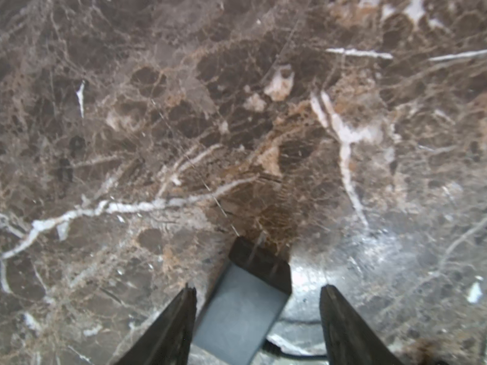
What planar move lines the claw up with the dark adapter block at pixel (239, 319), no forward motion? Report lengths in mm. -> left 8 / down 11
